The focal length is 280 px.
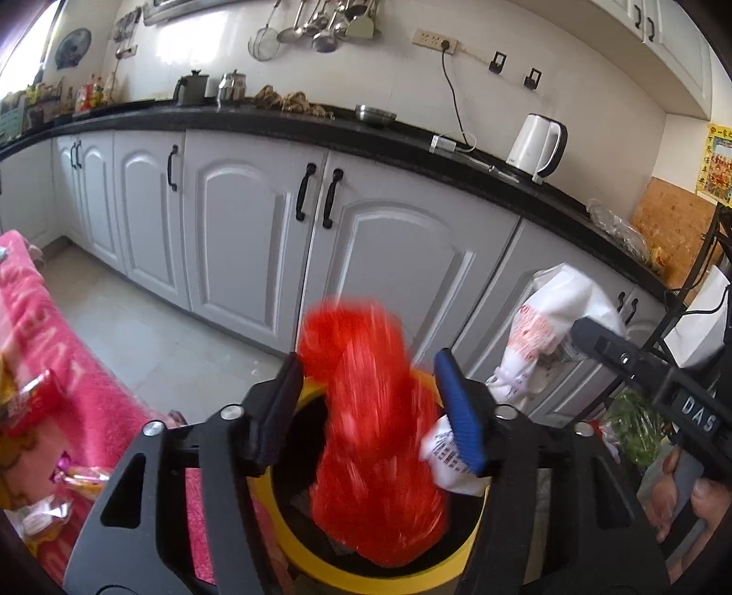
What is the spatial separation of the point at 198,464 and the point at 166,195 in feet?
2.68

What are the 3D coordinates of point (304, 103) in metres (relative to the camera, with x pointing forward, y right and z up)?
(0.793, -0.213, 0.643)

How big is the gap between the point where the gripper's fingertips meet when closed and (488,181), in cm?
44.2

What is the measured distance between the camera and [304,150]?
49.8 cm

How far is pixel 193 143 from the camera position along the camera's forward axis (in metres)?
0.52

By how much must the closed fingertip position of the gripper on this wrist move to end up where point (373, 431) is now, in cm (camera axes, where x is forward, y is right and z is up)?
(-2.2, 0.3, -2.4)

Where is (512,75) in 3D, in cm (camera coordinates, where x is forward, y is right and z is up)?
(69.9, 53.7, 79.1)

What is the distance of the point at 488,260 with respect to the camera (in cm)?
53.8

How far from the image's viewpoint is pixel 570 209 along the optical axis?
2.482ft

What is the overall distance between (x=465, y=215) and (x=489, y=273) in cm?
13.8

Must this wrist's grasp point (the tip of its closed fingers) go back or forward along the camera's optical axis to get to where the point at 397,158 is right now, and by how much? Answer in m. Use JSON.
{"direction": "forward", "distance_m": 0.327}

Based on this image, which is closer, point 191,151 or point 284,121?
point 284,121

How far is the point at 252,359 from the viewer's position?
2.893 ft

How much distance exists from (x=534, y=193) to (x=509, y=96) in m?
0.64

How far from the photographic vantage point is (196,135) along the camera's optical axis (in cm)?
50.9

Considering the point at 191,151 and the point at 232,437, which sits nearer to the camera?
the point at 232,437

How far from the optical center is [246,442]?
2.67 inches

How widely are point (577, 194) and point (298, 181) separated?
1.06 m

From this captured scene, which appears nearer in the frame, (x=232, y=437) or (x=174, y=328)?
(x=232, y=437)

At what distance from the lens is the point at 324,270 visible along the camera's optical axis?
2.086ft

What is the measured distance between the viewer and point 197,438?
68 mm

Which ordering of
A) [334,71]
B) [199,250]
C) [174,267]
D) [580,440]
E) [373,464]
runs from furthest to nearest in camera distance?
[334,71] → [174,267] → [199,250] → [373,464] → [580,440]

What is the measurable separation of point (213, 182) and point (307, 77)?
2.152 feet

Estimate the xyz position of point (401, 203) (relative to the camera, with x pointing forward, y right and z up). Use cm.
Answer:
(51.9, 6.8, 16.7)

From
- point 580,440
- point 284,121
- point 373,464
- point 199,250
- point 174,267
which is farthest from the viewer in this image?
point 174,267

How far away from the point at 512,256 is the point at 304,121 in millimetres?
487

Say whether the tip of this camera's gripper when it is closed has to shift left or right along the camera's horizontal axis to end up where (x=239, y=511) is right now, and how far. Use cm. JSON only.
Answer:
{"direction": "left", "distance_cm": 2.7}
